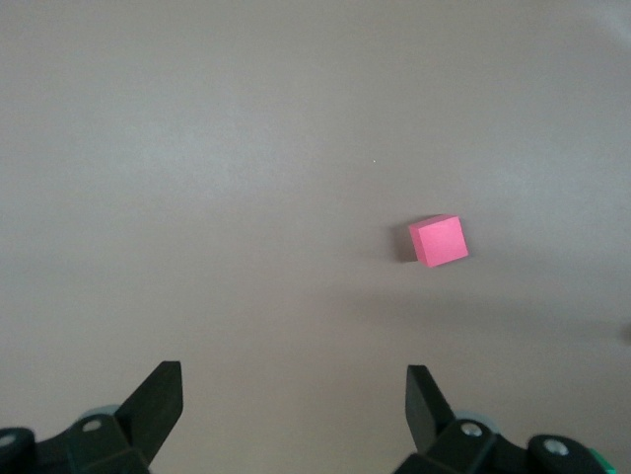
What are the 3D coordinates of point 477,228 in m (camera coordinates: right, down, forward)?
(0.249, -0.020, 0.597)

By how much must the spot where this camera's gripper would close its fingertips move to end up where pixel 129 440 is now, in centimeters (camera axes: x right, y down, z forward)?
(-4.6, -0.3, -5.1)

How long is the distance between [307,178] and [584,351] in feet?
1.735

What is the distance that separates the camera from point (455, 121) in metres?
0.579

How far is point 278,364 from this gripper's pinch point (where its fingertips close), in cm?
48.6

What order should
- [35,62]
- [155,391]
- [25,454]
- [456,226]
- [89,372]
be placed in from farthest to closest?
[89,372], [35,62], [456,226], [155,391], [25,454]

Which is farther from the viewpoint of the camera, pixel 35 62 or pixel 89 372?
pixel 89 372

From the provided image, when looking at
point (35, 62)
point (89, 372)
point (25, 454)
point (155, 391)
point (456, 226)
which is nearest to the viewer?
point (25, 454)

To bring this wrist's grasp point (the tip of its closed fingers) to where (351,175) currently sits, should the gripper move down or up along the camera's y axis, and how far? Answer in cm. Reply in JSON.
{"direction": "up", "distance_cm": 16.4}

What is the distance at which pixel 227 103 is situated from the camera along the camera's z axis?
57.9 centimetres

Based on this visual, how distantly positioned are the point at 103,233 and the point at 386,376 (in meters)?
0.513

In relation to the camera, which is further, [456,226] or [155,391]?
[456,226]

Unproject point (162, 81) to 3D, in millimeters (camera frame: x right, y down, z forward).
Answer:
(-237, -242, 576)

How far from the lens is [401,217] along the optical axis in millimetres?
596

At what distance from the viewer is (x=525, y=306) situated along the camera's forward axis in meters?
0.610

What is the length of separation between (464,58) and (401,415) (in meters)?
0.572

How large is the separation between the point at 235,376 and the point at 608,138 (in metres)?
0.696

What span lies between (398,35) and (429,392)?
57.2 centimetres

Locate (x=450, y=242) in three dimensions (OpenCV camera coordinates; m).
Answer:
(0.186, 0.002, 0.540)

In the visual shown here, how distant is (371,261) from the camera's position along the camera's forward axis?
1.984ft

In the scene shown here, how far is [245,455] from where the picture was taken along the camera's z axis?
646mm

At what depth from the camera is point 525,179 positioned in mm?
587

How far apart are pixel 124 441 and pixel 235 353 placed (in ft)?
1.811

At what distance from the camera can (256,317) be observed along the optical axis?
2.025 ft

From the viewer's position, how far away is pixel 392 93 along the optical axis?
0.575 meters

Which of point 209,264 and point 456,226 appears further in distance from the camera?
point 209,264

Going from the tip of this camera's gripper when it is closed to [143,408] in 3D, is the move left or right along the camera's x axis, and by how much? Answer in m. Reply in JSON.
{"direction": "left", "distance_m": 0.044}
